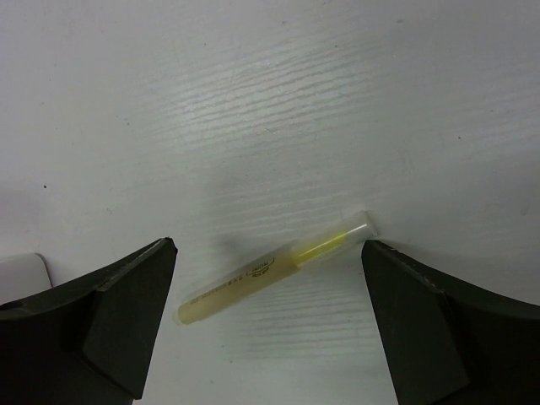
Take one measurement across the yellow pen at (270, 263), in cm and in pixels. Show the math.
Physical size ≈ 1.4 cm
Endpoints: (266, 255), (279, 280)
Size in the image = √((279 - 266)² + (280 - 255)²) = 28 px
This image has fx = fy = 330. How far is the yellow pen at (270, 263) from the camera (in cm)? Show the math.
Distance from the camera = focal length · physical size / size in the image = 330 · 1.4 / 28 = 16.5 cm
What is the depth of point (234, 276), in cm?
17.5
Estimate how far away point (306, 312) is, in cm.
16.4
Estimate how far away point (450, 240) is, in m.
0.138
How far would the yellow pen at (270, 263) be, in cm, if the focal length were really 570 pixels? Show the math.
Distance from the camera = focal length · physical size / size in the image = 570 · 1.4 / 28 = 28.5 cm
